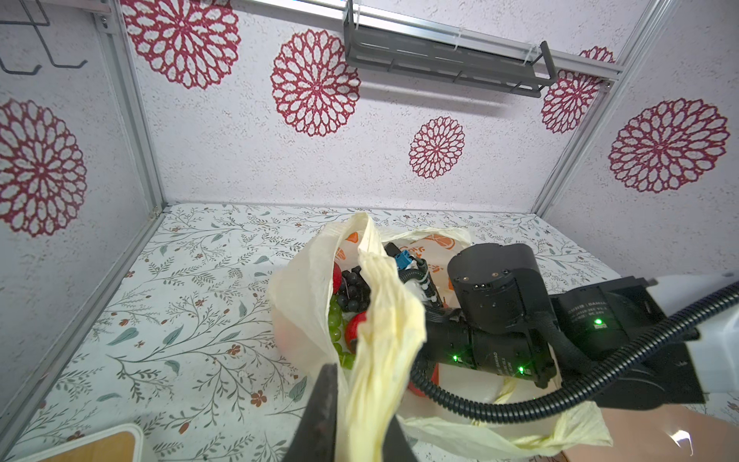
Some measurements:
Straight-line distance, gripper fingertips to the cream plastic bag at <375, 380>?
The straight-line distance between the gripper tips and the cream plastic bag at <375, 380> is 2.3 centimeters.
